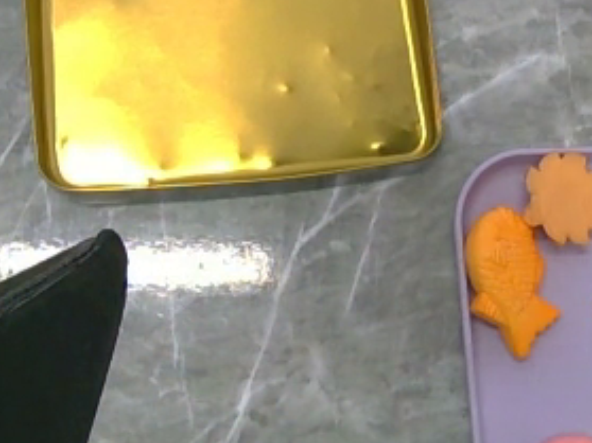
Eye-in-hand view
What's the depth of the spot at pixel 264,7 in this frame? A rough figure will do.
Approximately 39 cm.
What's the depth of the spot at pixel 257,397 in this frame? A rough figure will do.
Approximately 35 cm.
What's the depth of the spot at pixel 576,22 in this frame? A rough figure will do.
Approximately 39 cm.
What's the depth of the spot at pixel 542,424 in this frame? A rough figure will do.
Approximately 35 cm.
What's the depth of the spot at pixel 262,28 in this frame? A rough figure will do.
Approximately 38 cm.
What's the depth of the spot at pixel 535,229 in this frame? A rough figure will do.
Approximately 37 cm.
